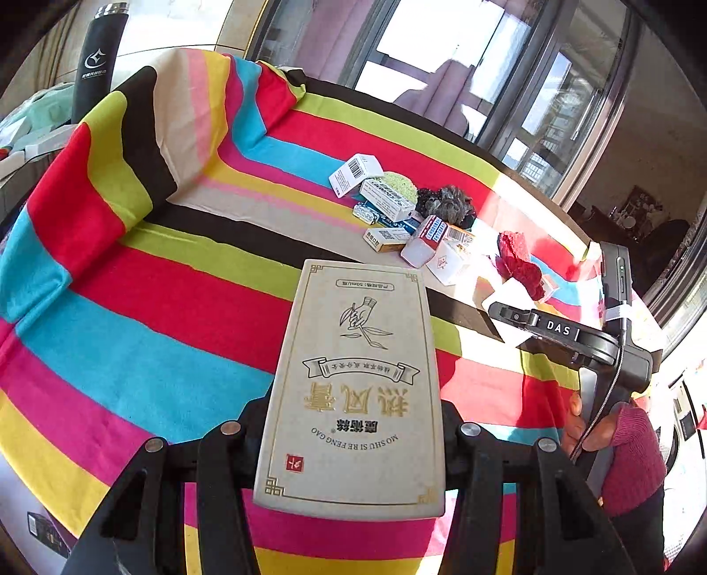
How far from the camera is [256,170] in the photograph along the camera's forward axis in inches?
13.81

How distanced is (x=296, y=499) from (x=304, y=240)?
0.245m

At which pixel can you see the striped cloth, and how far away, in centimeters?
(155, 319), 15.0 centimeters

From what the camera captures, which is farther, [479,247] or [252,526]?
[479,247]

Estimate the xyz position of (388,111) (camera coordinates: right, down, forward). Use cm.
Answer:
(6.6, -32.7, 37.4)

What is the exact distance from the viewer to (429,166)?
1.328 feet

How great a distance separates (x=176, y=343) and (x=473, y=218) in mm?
398

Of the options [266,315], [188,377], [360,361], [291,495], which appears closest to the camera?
[291,495]

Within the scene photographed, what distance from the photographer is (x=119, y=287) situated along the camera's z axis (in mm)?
151

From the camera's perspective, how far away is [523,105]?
1.090ft

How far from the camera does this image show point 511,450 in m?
0.066

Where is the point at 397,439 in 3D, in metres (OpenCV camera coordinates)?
(0.013, 0.038, 0.069)

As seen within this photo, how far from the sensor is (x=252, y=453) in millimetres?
69

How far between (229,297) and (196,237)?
81 millimetres

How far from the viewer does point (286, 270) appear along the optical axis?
0.231 m

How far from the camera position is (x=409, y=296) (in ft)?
0.337

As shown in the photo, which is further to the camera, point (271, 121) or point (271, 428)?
point (271, 121)

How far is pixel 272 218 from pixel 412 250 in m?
0.161

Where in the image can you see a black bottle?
[95, 58]
